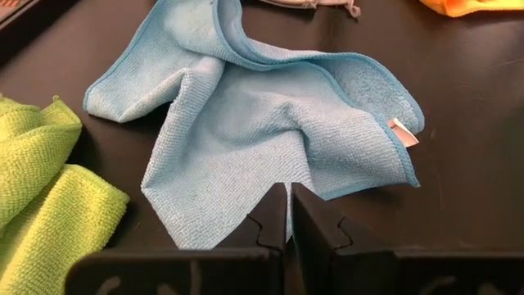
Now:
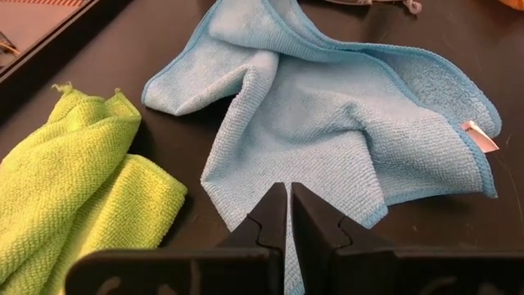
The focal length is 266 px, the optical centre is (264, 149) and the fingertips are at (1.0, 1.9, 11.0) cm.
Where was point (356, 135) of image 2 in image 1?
[294, 134]
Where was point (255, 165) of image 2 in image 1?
[197, 169]
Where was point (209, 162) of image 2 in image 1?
[149, 168]
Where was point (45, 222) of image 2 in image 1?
out of view
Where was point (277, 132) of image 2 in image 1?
[222, 135]
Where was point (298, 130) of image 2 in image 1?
[240, 132]
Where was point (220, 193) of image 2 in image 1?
[160, 199]
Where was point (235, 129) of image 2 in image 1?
[174, 134]
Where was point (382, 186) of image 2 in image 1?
[320, 182]
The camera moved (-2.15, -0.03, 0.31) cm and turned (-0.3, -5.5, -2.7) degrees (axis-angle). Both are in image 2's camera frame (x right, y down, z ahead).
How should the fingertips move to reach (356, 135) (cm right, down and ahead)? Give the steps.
Same point in image 1: (294, 134)
Lens distortion: small
With the camera's turn undone = (294, 134) rotated by (0.3, 5.5, 2.7) degrees = (321, 134)
Disparity in x = 321 - 356 = -35 px
Pixels from centre = 321 - 264 = 57 px
Depth = (focal length * move right - pixels from centre * move ahead) / disparity = (266 * (-2.15) - 57 * 0.31) / (-35) = (-571.9 - 17.67) / (-35) = -589.57 / (-35) = 16.8 cm
Right of the camera = (x - centre x) * depth / focal length = (356 - 264) * 16.8 / 266 = 5.8 cm
Down from the camera = (y - centre y) * depth / focal length = (135 - 149) * 16.8 / 266 = -0.9 cm
From the fingertips = (right, down, depth) - fingertips = (5.8, -0.9, 16.8) - (1.0, 1.9, 11.0) = (4.8, -2.8, 5.8) cm
Between the fingers? no
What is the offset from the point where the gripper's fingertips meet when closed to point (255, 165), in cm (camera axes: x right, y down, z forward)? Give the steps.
Same point in image 1: (197, 169)
Lens distortion: small
With the camera's turn undone = (197, 169) rotated by (0.3, 5.5, 2.7) degrees = (223, 165)
Disparity in x = 223 - 255 = -32 px
Pixels from centre = 223 - 264 = -41 px
Depth = (focal length * move right - pixels from centre * move ahead) / disparity = (266 * (-2.15) - (-41) * 0.31) / (-32) = (-571.9 - (-12.71)) / (-32) = -559.19 / (-32) = 17.5 cm
Right of the camera = (x - centre x) * depth / focal length = (255 - 264) * 17.5 / 266 = -0.6 cm
Down from the camera = (y - centre y) * depth / focal length = (165 - 149) * 17.5 / 266 = 1.1 cm
From the fingertips = (right, down, depth) - fingertips = (-0.6, 1.1, 17.5) - (1.0, 1.9, 11.0) = (-1.6, -0.8, 6.5) cm
Between the fingers? no
